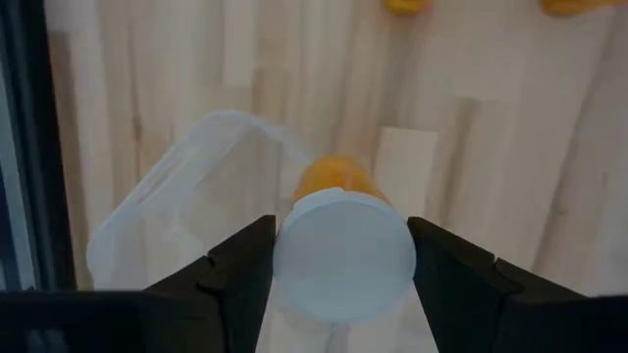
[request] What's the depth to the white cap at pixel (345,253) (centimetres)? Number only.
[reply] 9.3
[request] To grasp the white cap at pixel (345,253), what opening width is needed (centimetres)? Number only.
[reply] 4.2
